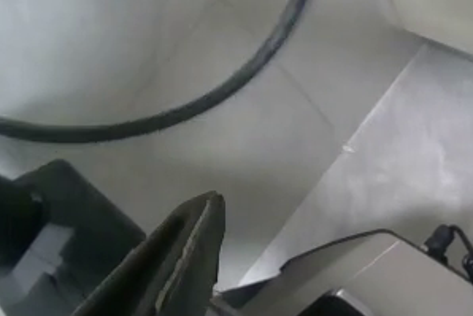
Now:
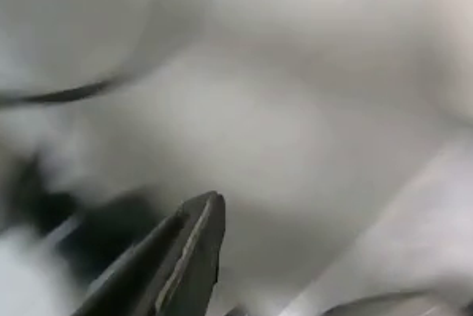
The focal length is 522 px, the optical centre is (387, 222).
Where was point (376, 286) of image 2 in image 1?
[344, 226]
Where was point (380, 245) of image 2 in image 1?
[343, 183]
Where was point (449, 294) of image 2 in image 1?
[415, 226]
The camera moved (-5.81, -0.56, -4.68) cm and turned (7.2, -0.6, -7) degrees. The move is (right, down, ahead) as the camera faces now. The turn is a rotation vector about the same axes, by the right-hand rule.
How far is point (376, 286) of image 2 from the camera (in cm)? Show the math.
In image 1: (344, 226)
Lens distortion: small
Corrected for the turn = (344, 226) rotated by (-7.2, 0.6, 7) degrees = (345, 287)
Shift in x = 345 - 376 = -31 px
Pixels from centre = 345 - 387 = -42 px
Depth = (focal length * move right - pixels from centre * move ahead) / shift = (522 * (-5.81) - (-42) * (-4.68)) / (-31) = (-3032.82 - 196.56) / (-31) = -3229.38 / (-31) = 104.2 cm
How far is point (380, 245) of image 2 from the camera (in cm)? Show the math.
In image 1: (343, 183)
Lens distortion: small
Corrected for the turn = (343, 183) rotated by (-7.2, 0.6, 7) degrees = (350, 244)
Shift in x = 350 - 380 = -30 px
Pixels from centre = 350 - 387 = -37 px
Depth = (focal length * move right - pixels from centre * move ahead) / shift = (522 * (-5.81) - (-37) * (-4.68)) / (-30) = (-3032.82 - 173.16) / (-30) = -3205.98 / (-30) = 106.9 cm
